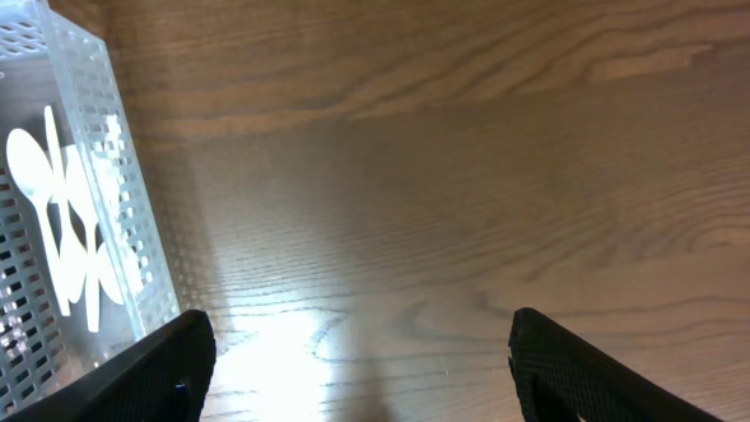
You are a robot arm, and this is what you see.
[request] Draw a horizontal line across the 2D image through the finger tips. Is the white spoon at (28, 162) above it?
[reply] yes
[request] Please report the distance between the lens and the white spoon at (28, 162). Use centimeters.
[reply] 34.1
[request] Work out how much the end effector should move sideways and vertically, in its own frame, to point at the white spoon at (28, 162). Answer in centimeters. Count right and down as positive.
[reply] [-27.3, 4.9]
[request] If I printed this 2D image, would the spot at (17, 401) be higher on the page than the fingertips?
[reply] no
